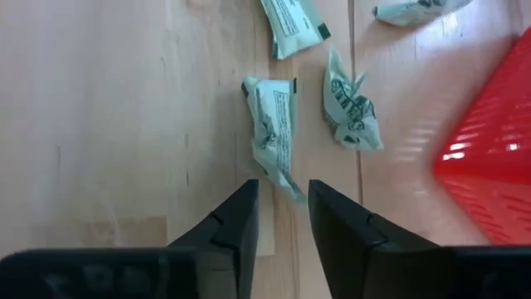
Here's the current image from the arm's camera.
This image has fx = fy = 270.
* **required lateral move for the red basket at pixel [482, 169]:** Right
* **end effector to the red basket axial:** 8 millimetres
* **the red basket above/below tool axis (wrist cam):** Up 7 millimetres
